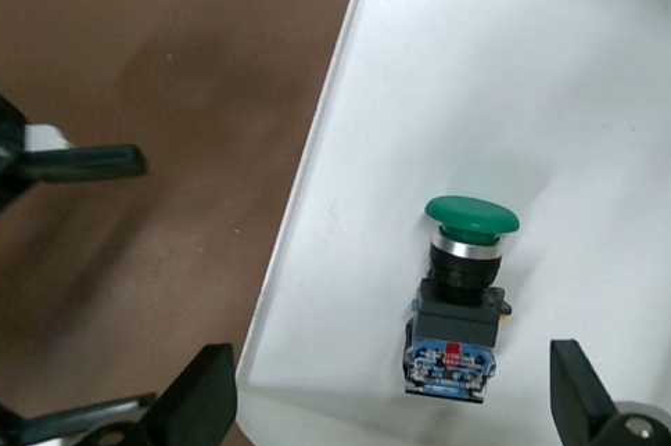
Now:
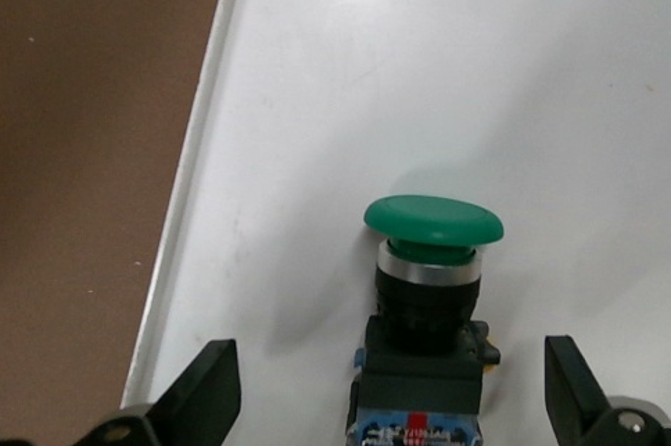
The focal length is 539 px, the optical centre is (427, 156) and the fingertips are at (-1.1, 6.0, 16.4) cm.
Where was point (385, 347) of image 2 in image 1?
[434, 298]
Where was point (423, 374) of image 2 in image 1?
[459, 317]
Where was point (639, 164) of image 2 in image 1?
[622, 182]
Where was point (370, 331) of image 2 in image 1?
[423, 288]
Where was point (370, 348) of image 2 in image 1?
[423, 298]
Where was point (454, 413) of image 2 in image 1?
[478, 345]
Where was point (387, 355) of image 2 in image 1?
[435, 303]
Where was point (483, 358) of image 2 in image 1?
[499, 310]
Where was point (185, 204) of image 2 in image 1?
[300, 192]
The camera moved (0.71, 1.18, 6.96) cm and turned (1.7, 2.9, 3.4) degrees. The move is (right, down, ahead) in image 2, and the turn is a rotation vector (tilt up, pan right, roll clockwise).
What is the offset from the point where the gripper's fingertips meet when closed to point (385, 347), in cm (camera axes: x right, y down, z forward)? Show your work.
In image 1: (434, 298)
Lens distortion: small
With the camera's turn undone = (434, 298) rotated by (-1.7, -2.9, -3.4) degrees = (416, 315)
Shift in y = 315 − 347 = -32 px
Pixels from centre = 315 − 156 = 159 px
Depth = (focal length × move down − pixels from centre × move ahead) / shift = (539 × 1.18 − 159 × 6.96) / (-32) = (636.02 − 1106.64) / (-32) = -470.62 / (-32) = 14.7 cm
Right of the camera = (x − centre x) × depth / focal length = (385 − 427) × 14.7 / 539 = -1.1 cm
Down from the camera = (y − centre y) × depth / focal length = (347 − 156) × 14.7 / 539 = 5.2 cm
Offset = (right, down, depth) − fingertips = (-1.1, 5.2, 14.7) − (-1.1, 6.0, 16.4) = (0.0, -0.8, -1.7) cm
Would the fingertips close on that exact spot? yes
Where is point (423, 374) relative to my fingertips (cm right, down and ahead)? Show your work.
In image 1: (459, 317)
Lens distortion: small
With the camera's turn undone = (459, 317) rotated by (-1.7, -2.9, -3.4) degrees = (442, 333)
Shift in y = 333 − 374 = -41 px
Pixels from centre = 333 − 156 = 177 px
Depth = (focal length × move down − pixels from centre × move ahead) / shift = (539 × 1.18 − 177 × 6.96) / (-41) = (636.02 − 1231.92) / (-41) = -595.9 / (-41) = 14.5 cm
Right of the camera = (x − centre x) × depth / focal length = (423 − 427) × 14.5 / 539 = -0.1 cm
Down from the camera = (y − centre y) × depth / focal length = (374 − 156) × 14.5 / 539 = 5.9 cm
Offset = (right, down, depth) − fingertips = (-0.1, 5.9, 14.5) − (-1.1, 6.0, 16.4) = (1.0, -0.1, -1.9) cm
Would the fingertips close on that exact spot? yes
